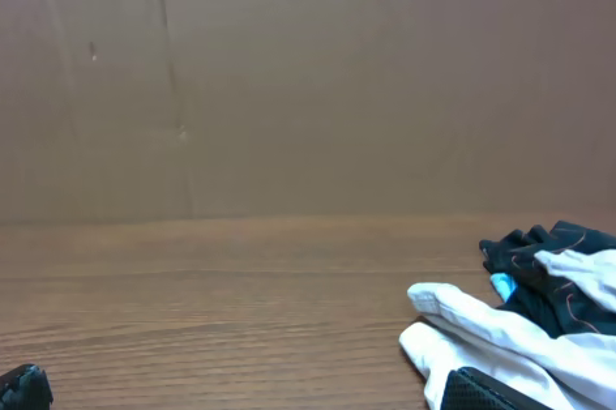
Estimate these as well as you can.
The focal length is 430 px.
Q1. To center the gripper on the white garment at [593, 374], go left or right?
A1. right

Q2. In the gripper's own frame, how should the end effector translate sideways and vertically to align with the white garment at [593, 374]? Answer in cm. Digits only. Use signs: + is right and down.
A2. [21.9, 12.0]

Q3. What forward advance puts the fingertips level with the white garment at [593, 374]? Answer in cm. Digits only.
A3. 13.5

